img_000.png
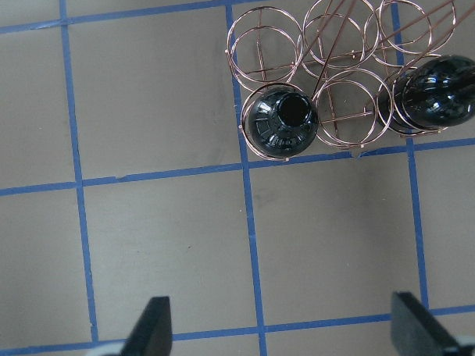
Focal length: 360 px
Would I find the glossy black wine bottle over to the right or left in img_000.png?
right
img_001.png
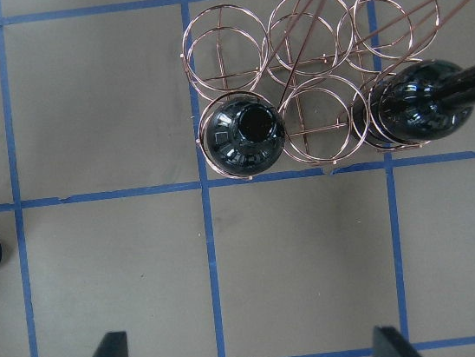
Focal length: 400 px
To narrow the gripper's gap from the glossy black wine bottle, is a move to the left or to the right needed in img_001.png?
right
